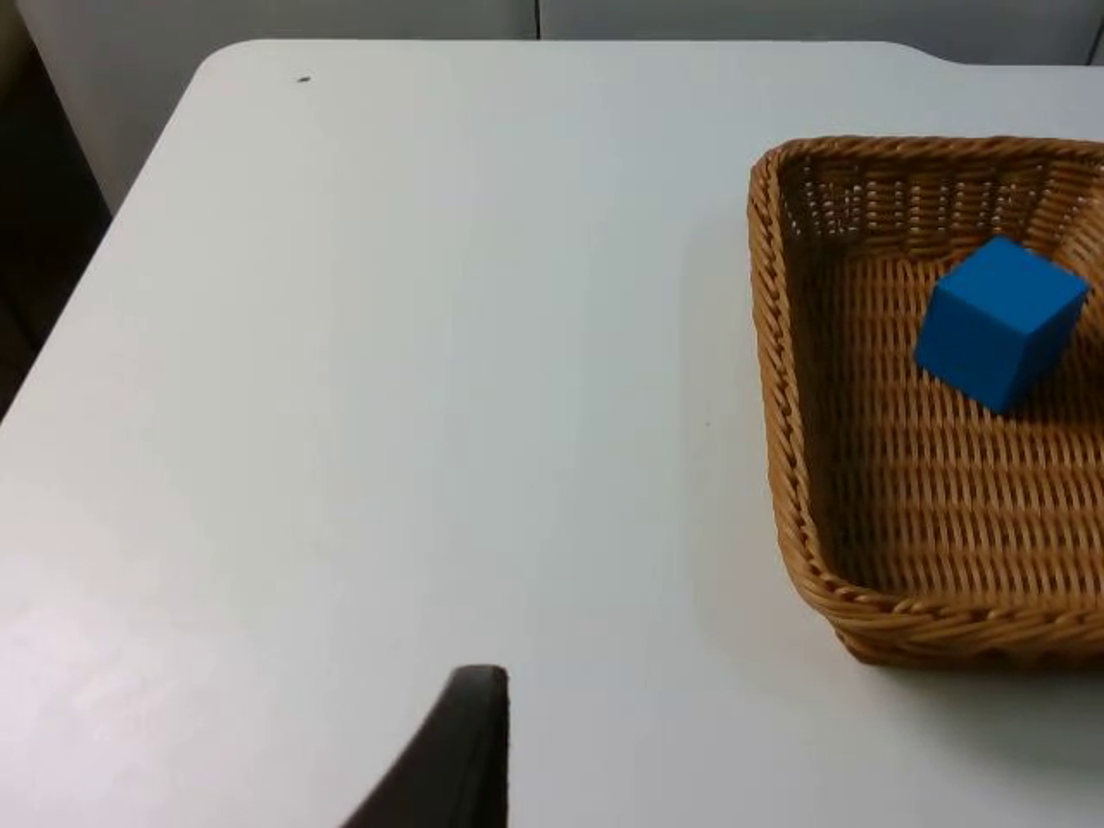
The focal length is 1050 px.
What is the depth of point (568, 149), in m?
0.684
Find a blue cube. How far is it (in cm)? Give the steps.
Position in the image: (1001, 323)
Opposite edges: (961, 390), (1034, 253)
Size in pixels = √((1034 - 961)² + (390 - 253)²) = 155 px
Real size ≈ 7.1 cm
Depth = focal length · real size / size in pixels = 1050 · 7.1 / 155 = 48.1 cm
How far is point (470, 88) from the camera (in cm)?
73.6
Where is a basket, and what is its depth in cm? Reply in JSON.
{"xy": [785, 414], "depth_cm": 44.6}
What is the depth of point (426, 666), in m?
0.446
